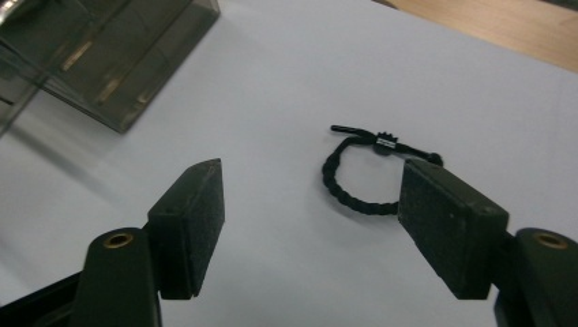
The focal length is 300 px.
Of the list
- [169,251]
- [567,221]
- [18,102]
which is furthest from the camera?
[567,221]

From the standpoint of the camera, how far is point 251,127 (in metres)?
0.22

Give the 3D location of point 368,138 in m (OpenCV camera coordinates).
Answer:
(0.056, -0.017, 0.206)

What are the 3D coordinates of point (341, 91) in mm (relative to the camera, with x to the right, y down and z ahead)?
(40, -54, 225)

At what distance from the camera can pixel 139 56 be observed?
0.666ft

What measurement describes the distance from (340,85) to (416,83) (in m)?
0.06

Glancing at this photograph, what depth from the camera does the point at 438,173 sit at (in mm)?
86

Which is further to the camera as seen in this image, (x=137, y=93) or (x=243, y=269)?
(x=137, y=93)

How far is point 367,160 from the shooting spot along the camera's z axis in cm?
20.5

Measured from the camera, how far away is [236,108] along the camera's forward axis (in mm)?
225

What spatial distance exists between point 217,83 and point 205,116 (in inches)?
1.17

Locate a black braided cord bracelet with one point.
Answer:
[359,202]

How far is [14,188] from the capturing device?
0.21m

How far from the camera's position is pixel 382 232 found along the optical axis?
0.618 feet

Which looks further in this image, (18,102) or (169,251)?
(18,102)

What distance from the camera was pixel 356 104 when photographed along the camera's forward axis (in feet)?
0.72

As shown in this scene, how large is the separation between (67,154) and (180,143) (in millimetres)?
86

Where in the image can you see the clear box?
(102, 60)

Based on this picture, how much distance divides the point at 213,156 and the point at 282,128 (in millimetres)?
54
